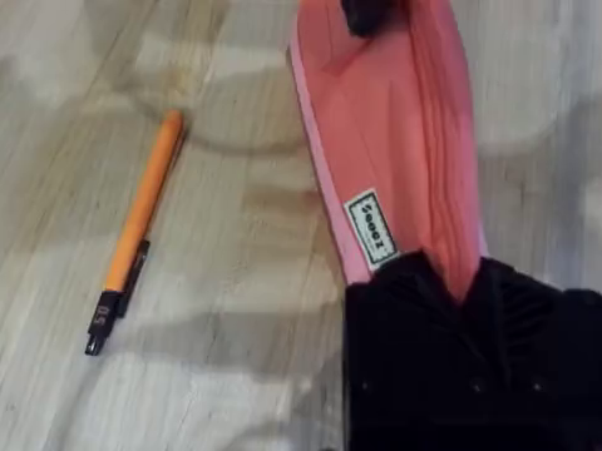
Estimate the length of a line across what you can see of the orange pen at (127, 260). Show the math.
Actual size ≈ 14.3 cm
Edge pixels: (96, 354), (178, 111)
Size in the image = √((178 − 96)² + (354 − 111)²) = 256 px
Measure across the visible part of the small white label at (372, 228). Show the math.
Actual size ≈ 1.6 cm
Edge pixels: (356, 235), (385, 224)
Size in the image = √((385 − 356)² + (235 − 224)²) = 31 px
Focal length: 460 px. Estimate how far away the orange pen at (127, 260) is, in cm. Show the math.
Depth = focal length × actual size / size in the image = 460 × 14.3 / 256 = 25.7 cm
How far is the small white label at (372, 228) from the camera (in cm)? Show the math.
Depth = focal length × actual size / size in the image = 460 × 1.6 / 31 = 23.7 cm
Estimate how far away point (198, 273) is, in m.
0.253
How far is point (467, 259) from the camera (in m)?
0.188
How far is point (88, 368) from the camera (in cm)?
23.4
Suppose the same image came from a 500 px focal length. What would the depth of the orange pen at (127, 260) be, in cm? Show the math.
Depth = focal length × actual size / size in the image = 500 × 14.3 / 256 = 27.9 cm
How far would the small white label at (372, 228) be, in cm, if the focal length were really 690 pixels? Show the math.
Depth = focal length × actual size / size in the image = 690 × 1.6 / 31 = 35.6 cm
